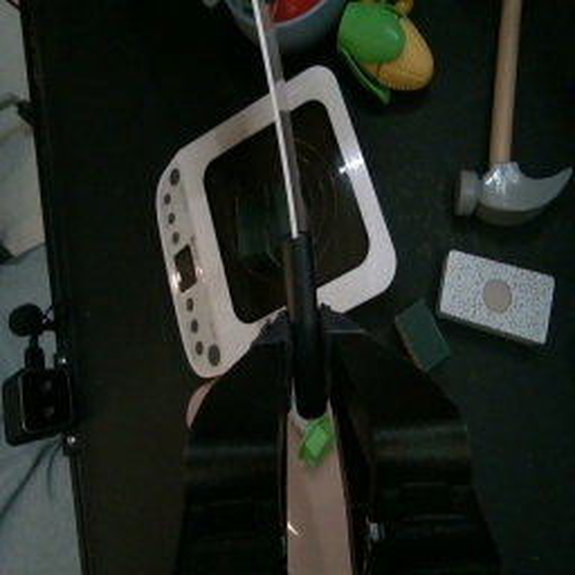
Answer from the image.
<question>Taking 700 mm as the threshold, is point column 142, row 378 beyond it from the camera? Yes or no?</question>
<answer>No</answer>
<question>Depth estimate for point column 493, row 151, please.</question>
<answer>268 mm</answer>
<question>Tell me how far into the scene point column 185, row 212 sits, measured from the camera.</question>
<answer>309 mm</answer>
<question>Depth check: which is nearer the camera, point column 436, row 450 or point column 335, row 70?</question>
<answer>Point column 436, row 450</answer>
